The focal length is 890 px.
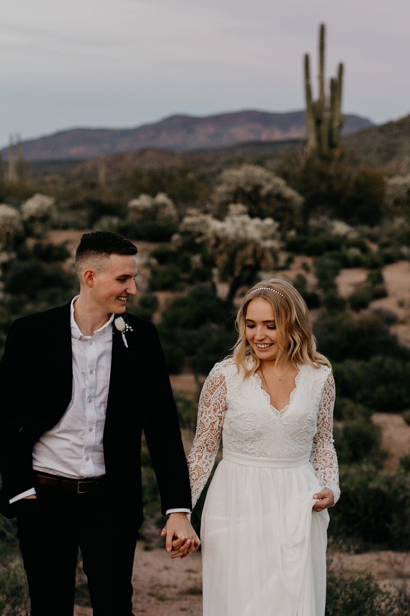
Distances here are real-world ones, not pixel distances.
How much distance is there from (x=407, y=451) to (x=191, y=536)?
8.58m

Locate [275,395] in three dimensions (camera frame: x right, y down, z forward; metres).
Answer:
(0.30, 0.37, 3.77)

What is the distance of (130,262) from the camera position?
352cm

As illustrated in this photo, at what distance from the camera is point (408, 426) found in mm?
12858

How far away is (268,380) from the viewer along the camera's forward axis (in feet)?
12.5

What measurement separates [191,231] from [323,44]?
996cm

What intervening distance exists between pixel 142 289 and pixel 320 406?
60.6 ft

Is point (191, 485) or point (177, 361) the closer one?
point (191, 485)

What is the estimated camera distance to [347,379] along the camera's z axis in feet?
47.0

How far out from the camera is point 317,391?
382cm

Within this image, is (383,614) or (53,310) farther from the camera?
(383,614)

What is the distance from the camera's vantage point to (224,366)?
386 centimetres

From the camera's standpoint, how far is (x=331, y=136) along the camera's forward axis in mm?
31899

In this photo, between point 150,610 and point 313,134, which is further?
point 313,134

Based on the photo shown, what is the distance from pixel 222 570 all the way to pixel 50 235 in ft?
82.1

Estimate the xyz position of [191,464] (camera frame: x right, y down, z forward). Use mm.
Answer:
(-57, 680, 3848)

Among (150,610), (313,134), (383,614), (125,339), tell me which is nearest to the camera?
(125,339)

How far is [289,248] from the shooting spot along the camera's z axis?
84.4ft

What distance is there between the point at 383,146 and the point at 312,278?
37.2 meters

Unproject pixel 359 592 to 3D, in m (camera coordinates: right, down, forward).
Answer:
(0.94, 1.74, 5.33)

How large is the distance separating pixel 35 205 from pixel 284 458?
2332 cm

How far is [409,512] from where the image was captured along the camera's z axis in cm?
809

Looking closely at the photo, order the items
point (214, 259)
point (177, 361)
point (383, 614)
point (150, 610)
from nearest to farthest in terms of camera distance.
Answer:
point (383, 614) < point (150, 610) < point (177, 361) < point (214, 259)
